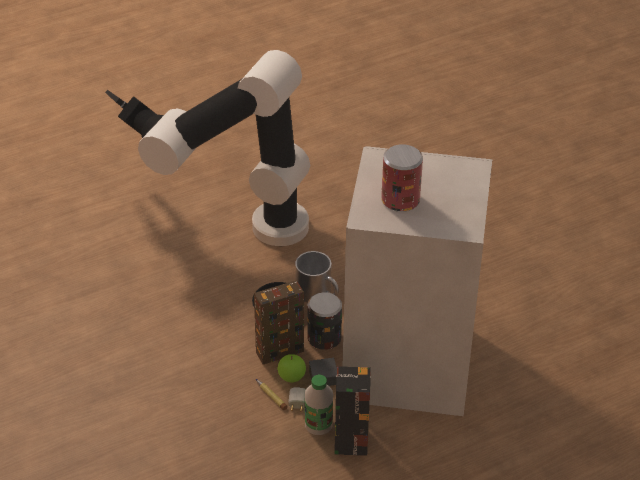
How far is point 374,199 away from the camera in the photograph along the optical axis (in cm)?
272.5

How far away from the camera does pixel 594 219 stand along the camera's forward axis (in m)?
3.423

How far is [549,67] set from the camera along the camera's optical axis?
12.725ft

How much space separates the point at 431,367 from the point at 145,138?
2.617 ft

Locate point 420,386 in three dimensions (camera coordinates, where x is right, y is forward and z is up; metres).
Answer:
(0.206, 2.927, -0.300)

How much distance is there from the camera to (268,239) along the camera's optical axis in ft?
10.937

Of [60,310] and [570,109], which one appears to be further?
[570,109]

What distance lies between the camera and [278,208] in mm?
3299

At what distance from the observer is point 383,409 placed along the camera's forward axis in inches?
117.33

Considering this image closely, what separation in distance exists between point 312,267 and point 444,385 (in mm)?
486

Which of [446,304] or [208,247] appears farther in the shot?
[208,247]

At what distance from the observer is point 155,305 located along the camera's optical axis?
3.200 metres

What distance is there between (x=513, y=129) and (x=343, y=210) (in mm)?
545

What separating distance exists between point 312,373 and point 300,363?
35 millimetres

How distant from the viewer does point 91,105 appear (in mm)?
3740

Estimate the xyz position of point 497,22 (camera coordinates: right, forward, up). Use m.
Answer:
(0.502, 4.036, 0.615)

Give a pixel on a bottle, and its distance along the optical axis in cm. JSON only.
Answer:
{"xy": [318, 406], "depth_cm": 286.8}

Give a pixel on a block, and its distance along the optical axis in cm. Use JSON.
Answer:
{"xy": [324, 369], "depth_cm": 302.4}

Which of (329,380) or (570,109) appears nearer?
(329,380)
